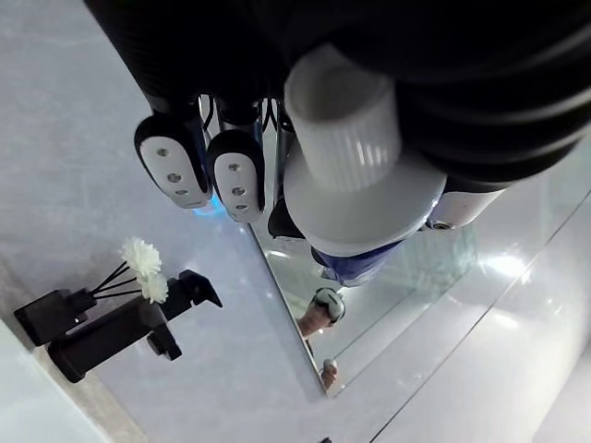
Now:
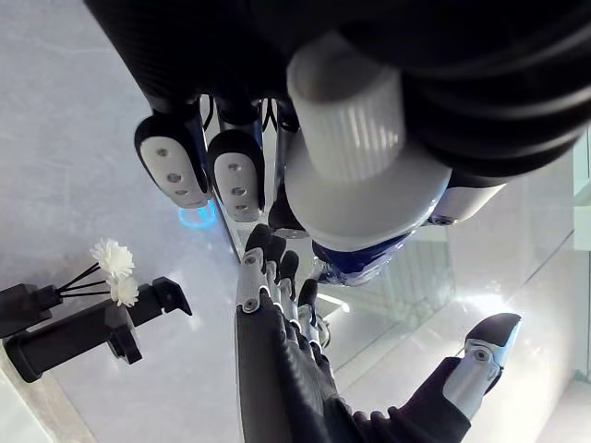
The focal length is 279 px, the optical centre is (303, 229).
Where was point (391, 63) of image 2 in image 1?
on the gripper
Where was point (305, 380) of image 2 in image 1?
moved
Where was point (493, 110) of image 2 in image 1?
on the gripper
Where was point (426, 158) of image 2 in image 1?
on the gripper
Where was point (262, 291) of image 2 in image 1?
moved
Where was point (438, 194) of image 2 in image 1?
on the gripper
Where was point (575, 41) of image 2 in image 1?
on the gripper
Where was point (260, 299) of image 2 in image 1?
moved
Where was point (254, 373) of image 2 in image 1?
moved
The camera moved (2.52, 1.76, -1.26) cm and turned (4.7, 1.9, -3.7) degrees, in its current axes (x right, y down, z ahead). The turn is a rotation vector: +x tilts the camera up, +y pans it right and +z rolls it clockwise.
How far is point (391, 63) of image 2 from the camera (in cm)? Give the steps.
Same point in image 1: it moves with the camera, so can't triangulate
Estimated depth ≈ 4.6 cm
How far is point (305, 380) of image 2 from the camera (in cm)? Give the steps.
Same point in image 1: it moved, so can't triangulate
Estimated depth ≈ 10.4 cm
